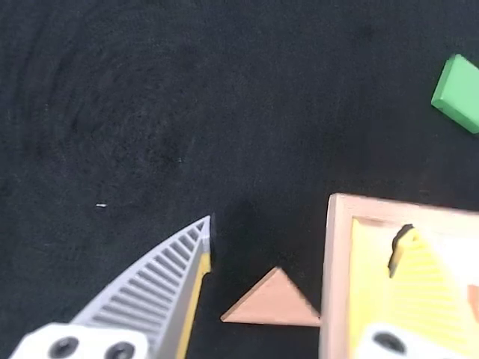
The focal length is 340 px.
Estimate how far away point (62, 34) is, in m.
0.160
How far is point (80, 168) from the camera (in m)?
0.153
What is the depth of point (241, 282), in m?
0.161
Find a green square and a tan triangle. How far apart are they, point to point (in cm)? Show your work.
Green square: at (456, 91), depth ≈ 20.0 cm
Tan triangle: at (273, 303), depth ≈ 16.0 cm
Gap in the image plane ≈ 15.6 cm
Depth gap = 20.0 - 16.0 = 4.0 cm
Straight-line distance = √(gap in the image plane² + depth gap²) = √(15.6² + 4.0²) = 16.1 cm
